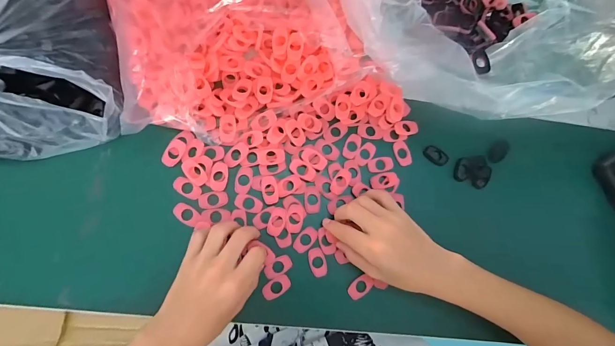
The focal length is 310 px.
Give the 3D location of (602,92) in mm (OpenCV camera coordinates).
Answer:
(346, -94, 366)

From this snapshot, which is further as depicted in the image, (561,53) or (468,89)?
(561,53)

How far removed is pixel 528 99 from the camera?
0.396 metres

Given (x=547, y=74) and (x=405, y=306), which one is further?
(x=547, y=74)

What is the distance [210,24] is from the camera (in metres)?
0.382

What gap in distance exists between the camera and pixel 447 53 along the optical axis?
0.359 meters

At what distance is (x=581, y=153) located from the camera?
432mm

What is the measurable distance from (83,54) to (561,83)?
0.569m

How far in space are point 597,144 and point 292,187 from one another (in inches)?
16.37

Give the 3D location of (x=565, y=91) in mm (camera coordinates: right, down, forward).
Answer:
(323, -102, 392)

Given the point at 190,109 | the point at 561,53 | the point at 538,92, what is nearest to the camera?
the point at 190,109

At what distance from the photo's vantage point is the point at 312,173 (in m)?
0.378

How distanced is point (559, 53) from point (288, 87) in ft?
1.247

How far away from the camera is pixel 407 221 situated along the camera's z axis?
0.328 meters

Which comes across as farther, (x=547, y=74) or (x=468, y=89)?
(x=547, y=74)

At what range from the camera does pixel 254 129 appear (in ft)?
1.231

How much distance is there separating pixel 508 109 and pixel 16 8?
1.862 feet

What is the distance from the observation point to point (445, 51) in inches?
14.09

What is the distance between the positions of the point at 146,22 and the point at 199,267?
28.8cm

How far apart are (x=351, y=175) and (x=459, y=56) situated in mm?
187

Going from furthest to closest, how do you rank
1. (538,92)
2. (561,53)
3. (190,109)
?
1. (561,53)
2. (538,92)
3. (190,109)

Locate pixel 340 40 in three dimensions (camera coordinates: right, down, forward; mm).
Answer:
(38, -153, 362)

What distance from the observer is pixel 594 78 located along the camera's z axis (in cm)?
37.9
